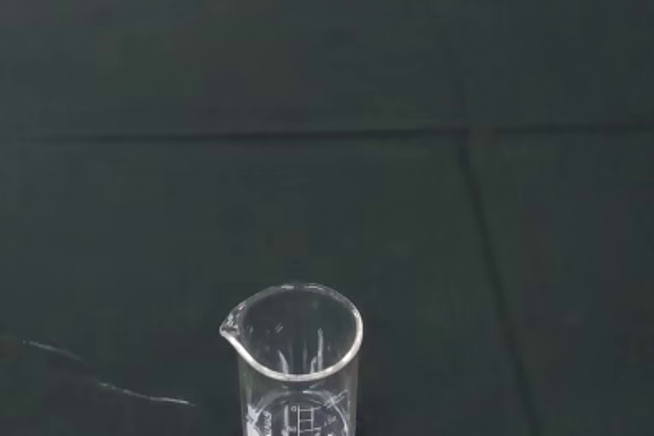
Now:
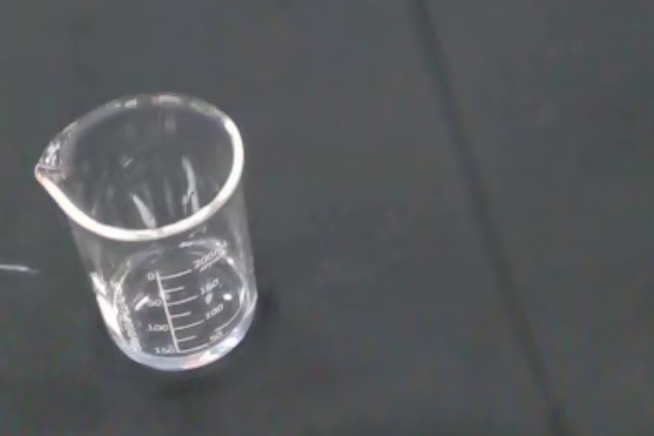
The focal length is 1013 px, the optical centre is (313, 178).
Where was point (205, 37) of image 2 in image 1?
[319, 238]
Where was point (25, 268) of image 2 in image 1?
[185, 402]
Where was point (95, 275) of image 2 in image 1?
[249, 406]
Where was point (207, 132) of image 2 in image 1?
[339, 313]
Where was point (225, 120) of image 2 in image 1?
[352, 307]
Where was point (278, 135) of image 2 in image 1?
[373, 317]
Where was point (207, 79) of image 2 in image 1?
[320, 270]
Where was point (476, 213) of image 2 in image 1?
[520, 388]
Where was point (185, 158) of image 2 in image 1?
[319, 330]
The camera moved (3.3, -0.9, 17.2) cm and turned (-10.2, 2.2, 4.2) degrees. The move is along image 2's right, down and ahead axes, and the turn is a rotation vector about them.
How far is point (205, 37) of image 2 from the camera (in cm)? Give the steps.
In image 1: (319, 238)
Lens distortion: small
With the camera's turn undone = (319, 238) rotated by (10.2, -2.2, -4.2) degrees = (278, 58)
Shift in x = 278 - 205 = 73 px
Pixels from centre = 278 - 313 = -35 px
Depth = (focal length × move right - pixels from centre × move ahead) / shift = (1013 × 3.3 - (-35) × 17.2) / 73 = (3342.9 - (-602)) / 73 = 3944.9 / 73 = 54.0 cm
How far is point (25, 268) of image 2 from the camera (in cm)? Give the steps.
In image 1: (185, 402)
Lens distortion: small
With the camera's turn undone = (185, 402) rotated by (10.2, -2.2, -4.2) degrees = (159, 229)
Shift in x = 159 - 25 = 134 px
Pixels from centre = 159 - 313 = -154 px
Depth = (focal length × move right - pixels from centre × move ahead) / shift = (1013 × 3.3 - (-154) × 17.2) / 134 = (3342.9 - (-2648.8)) / 134 = 5991.7 / 134 = 44.7 cm
